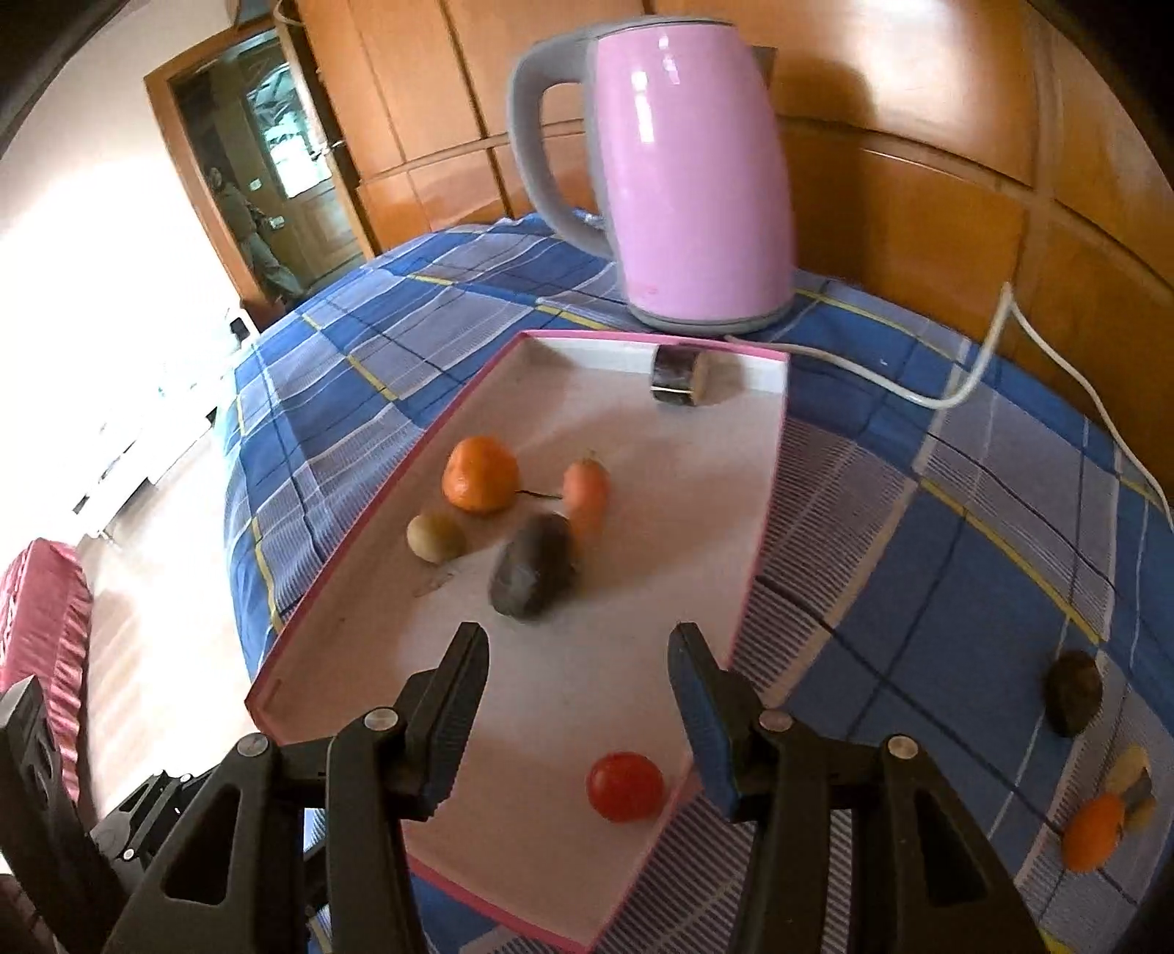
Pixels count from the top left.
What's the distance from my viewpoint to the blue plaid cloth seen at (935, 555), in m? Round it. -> roughly 0.17 metres
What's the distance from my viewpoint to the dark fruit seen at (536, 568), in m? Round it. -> roughly 0.18 metres
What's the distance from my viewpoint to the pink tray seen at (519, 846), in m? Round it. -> roughly 0.13 metres
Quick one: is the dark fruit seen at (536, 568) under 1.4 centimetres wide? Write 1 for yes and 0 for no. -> 0
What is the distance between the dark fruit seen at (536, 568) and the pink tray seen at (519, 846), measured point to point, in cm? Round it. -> roughly 11 centimetres
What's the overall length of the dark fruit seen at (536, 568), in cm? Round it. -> roughly 5 centimetres
